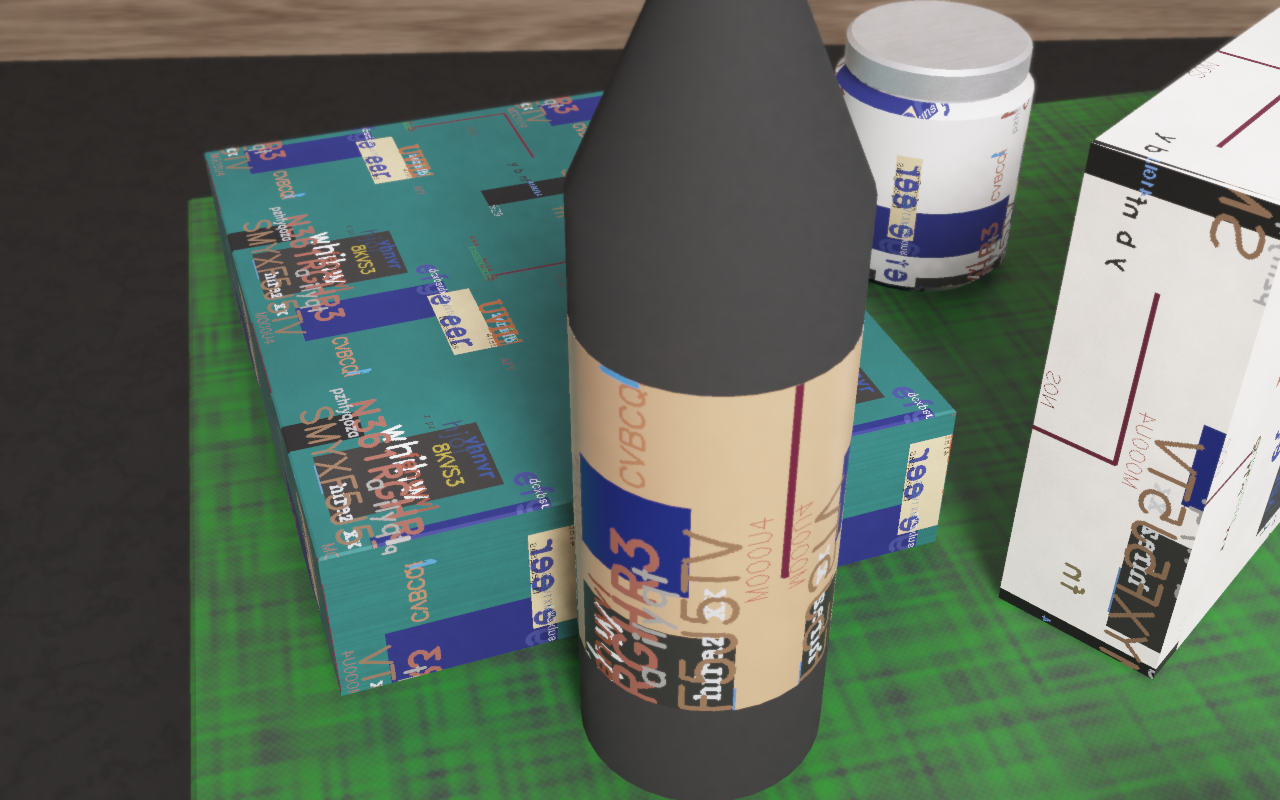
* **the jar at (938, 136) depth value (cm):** 61.3
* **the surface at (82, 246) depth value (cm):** 231.3
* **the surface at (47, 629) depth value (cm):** 164.5
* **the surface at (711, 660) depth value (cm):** 40.2
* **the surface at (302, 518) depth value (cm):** 47.2
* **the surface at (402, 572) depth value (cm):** 45.0
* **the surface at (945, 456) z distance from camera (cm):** 50.6
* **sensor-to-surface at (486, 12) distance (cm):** 287.1
